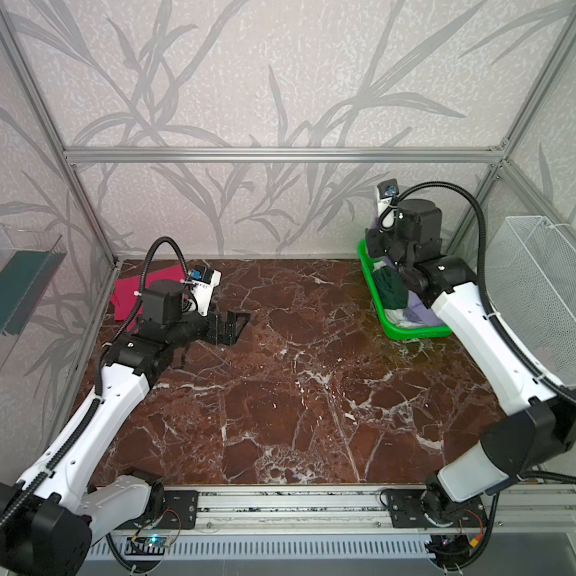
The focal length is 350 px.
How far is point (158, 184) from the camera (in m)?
1.06
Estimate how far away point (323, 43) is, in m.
0.80
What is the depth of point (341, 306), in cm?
111.9
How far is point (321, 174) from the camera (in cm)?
104.4
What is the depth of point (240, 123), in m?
0.93
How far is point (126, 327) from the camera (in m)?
0.58
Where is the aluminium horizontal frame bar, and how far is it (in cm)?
(463, 154), 97.0 cm
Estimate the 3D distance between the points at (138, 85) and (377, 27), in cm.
56.4
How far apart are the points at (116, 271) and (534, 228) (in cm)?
123.3
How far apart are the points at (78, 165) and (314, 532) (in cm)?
109.6
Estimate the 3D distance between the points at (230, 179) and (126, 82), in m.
0.35
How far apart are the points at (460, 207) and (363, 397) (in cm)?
69.3
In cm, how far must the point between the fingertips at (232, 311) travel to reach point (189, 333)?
14.7
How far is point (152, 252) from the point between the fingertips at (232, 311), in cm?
24.8
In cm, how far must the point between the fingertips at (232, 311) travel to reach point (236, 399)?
27.8
